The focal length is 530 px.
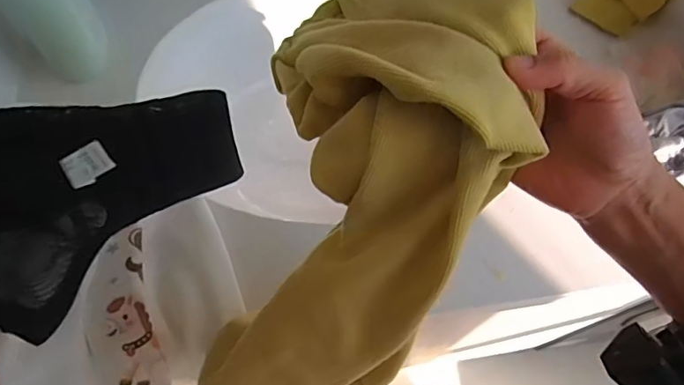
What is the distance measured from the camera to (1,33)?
545 millimetres

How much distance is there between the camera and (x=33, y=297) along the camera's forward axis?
254 mm

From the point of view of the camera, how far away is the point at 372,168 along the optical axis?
277 millimetres

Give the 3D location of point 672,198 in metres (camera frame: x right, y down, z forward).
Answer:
(0.180, 0.003, 0.287)

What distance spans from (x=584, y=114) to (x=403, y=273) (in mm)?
131

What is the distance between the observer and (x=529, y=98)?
0.940 ft

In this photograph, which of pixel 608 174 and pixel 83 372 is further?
pixel 83 372

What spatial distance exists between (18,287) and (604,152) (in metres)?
0.302

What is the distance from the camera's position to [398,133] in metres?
0.272

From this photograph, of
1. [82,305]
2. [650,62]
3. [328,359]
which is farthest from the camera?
[650,62]

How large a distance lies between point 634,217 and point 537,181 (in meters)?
0.054

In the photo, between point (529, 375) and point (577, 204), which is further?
point (529, 375)

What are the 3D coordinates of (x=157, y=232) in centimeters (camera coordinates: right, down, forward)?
(-17.6, 3.8, 50.1)

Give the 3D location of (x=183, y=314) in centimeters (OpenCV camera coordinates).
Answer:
(-14.4, 11.1, 47.8)

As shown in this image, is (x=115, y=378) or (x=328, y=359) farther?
(x=115, y=378)

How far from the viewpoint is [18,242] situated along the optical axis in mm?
249

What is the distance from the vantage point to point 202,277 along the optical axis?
49.1 cm

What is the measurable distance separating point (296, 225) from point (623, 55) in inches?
16.26

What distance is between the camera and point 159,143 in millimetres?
273

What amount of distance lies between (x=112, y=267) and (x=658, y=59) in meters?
0.595

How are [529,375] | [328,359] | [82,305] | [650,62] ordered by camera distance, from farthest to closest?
[529,375] > [650,62] > [82,305] > [328,359]

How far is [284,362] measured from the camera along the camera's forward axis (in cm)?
35.0

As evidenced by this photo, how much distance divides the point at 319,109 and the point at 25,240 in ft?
0.539
